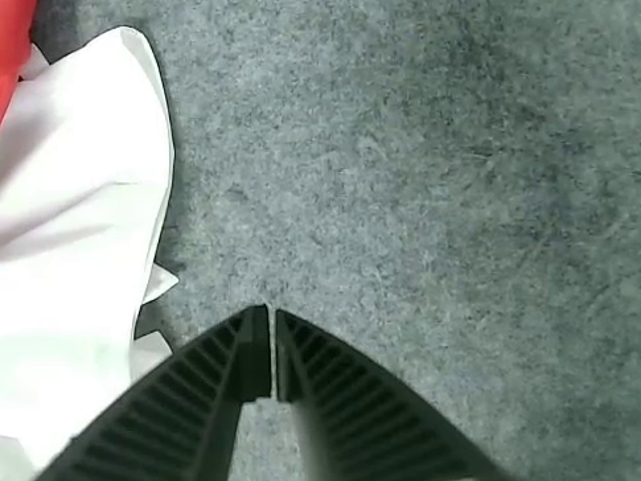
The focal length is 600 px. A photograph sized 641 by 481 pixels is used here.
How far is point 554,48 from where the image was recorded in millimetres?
252

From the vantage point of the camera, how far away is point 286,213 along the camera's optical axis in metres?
0.27

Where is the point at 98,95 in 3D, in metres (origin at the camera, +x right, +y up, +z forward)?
(-0.098, 0.064, 0.260)

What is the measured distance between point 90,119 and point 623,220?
0.23m

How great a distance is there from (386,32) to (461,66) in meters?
0.04

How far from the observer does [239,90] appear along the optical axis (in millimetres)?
265

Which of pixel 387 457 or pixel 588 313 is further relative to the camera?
pixel 588 313

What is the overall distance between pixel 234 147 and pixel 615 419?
203 millimetres

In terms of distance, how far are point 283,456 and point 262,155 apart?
0.14m

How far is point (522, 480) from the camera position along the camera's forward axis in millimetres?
268

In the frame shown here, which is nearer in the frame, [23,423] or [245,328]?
[245,328]

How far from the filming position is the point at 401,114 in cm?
25.9

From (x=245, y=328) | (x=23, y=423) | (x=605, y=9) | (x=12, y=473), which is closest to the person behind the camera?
(x=245, y=328)

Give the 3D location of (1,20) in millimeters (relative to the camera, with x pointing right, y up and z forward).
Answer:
(-123, 85, 226)

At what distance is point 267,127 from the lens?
0.868ft

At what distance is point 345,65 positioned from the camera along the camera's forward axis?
10.22 inches

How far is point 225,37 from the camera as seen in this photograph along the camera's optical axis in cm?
26.3

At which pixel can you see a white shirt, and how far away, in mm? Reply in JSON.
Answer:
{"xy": [31, 286], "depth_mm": 231}
